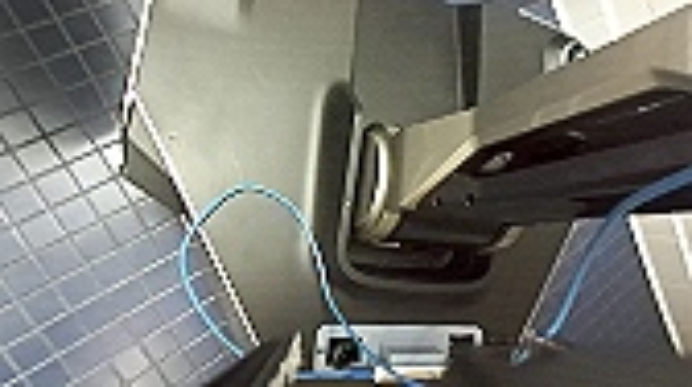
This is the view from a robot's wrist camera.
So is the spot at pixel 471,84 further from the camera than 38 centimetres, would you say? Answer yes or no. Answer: yes
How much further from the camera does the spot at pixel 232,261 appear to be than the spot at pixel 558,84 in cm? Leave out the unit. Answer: 15.1
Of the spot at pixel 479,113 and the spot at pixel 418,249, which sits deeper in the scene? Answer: spot at pixel 418,249
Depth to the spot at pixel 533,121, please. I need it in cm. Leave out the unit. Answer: 22.4
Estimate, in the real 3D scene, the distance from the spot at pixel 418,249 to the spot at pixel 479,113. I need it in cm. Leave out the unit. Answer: 24.4
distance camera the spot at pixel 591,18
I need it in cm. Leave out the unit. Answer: 90.1
